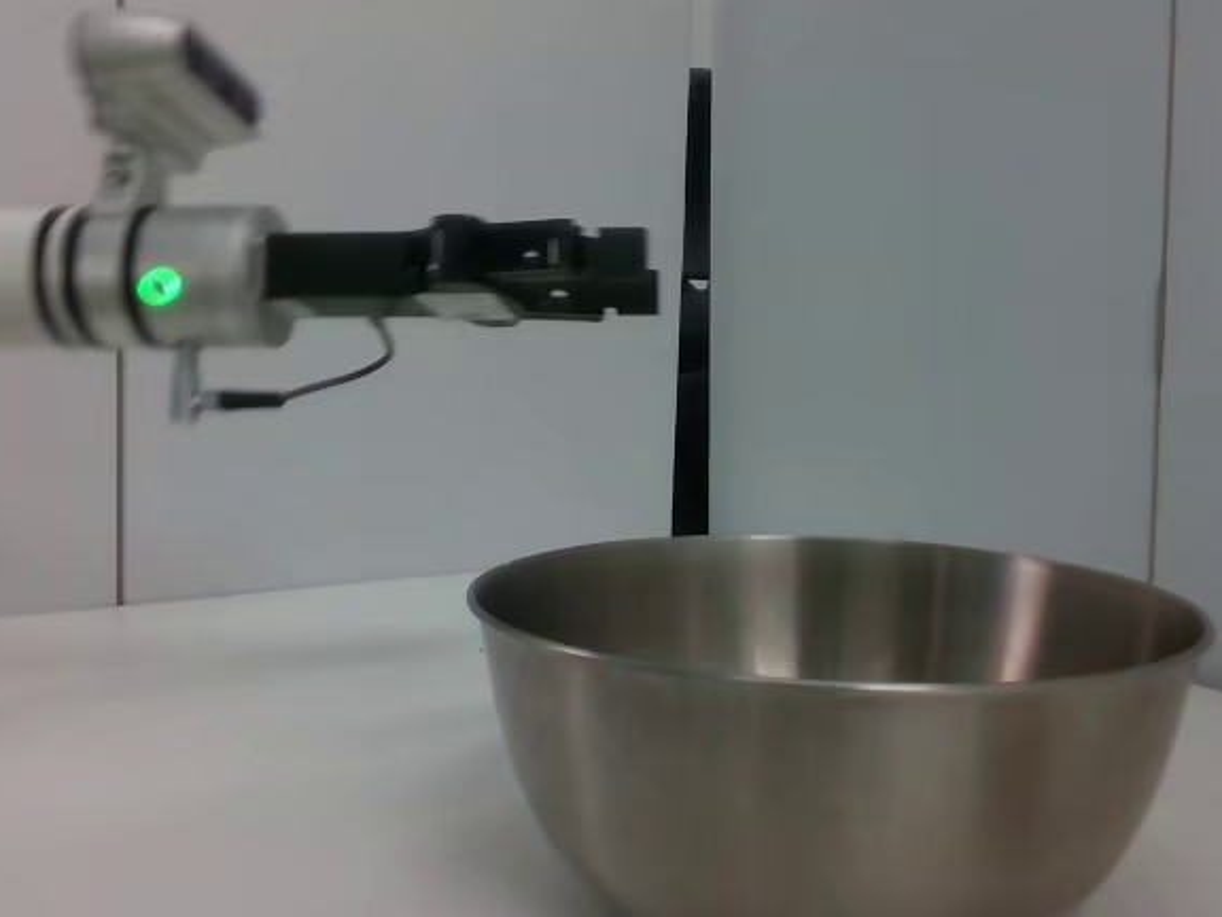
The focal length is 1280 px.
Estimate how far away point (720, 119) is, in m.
0.952
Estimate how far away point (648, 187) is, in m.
0.952
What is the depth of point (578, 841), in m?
0.356
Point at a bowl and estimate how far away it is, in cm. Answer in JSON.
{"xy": [762, 727], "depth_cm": 31.5}
